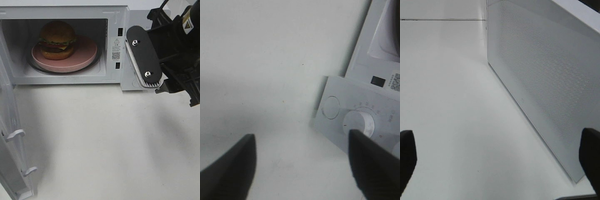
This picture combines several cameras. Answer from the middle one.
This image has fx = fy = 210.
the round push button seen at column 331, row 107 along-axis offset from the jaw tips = 187 mm
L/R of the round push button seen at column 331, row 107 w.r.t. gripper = right
